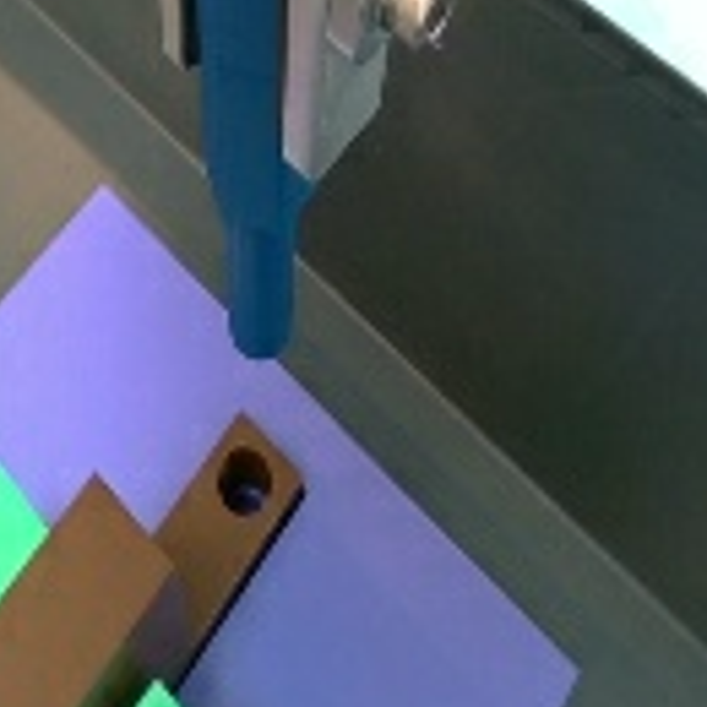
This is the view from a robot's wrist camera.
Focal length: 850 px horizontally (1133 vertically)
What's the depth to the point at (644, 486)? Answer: approximately 0.356 meters
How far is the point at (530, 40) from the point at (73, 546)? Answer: approximately 0.199 meters
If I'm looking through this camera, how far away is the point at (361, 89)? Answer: approximately 0.138 meters
